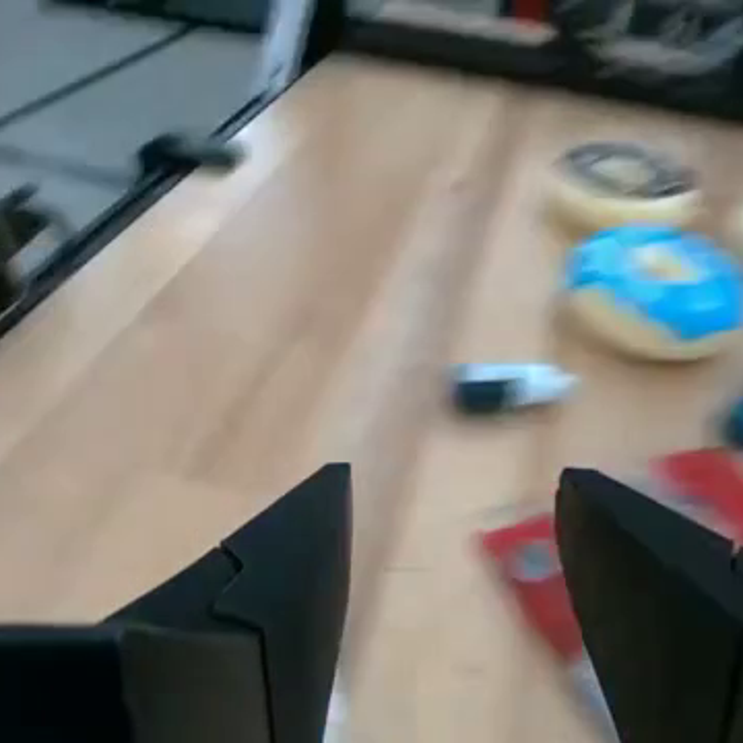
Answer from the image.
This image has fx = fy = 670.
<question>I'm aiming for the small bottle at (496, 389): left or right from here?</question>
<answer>right</answer>
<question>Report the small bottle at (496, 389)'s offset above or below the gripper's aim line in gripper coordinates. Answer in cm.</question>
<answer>down by 4.1</answer>
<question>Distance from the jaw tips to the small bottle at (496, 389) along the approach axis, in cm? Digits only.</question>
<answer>14.6</answer>
